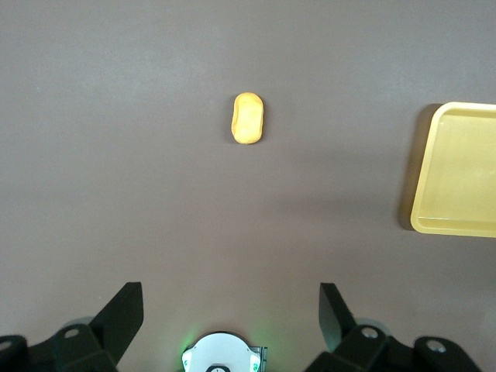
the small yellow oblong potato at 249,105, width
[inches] 2.1 inches.
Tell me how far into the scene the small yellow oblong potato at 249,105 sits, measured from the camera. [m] 0.534 metres.
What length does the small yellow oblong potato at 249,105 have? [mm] 91 millimetres.
